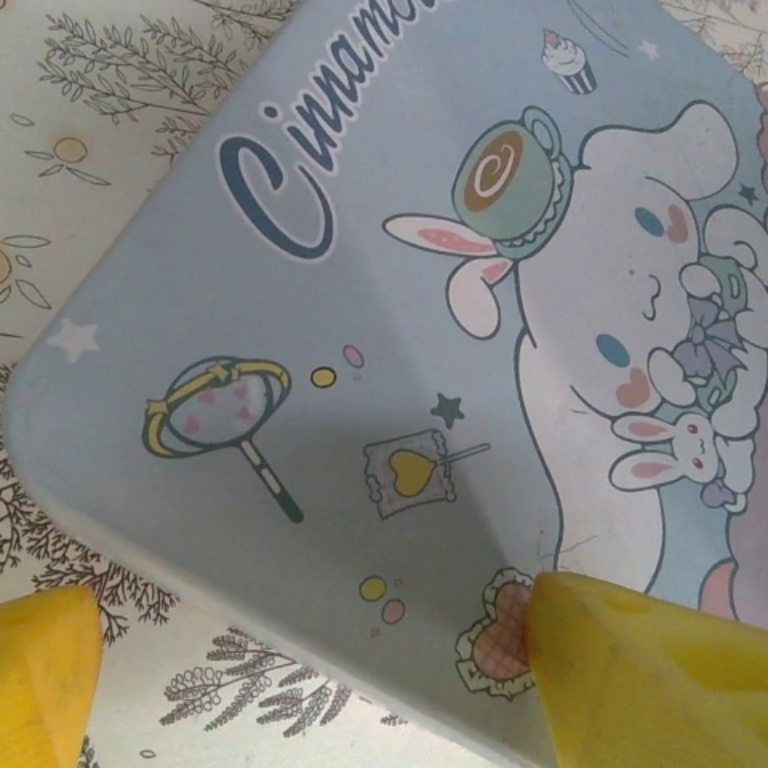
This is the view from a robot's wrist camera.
Relative to the gripper's current aim, how far over and up or down is the pastel tin located at (x=424, y=288)? (in inches) 0.7 to the right, 1.6 up
